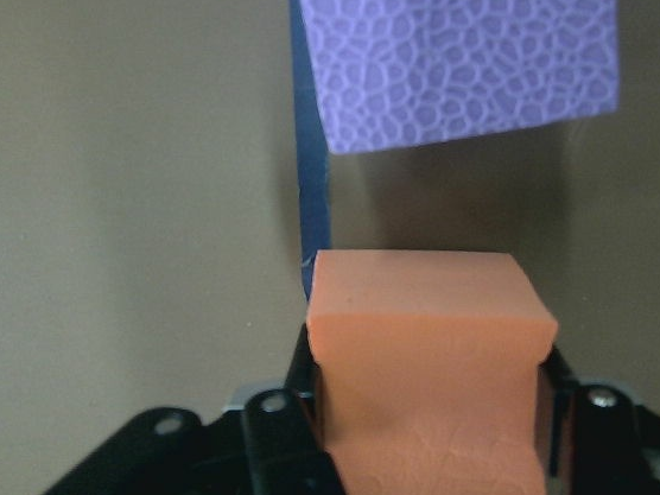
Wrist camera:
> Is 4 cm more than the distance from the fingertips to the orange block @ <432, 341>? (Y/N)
Y.
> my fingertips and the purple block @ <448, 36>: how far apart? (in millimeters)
90 mm.
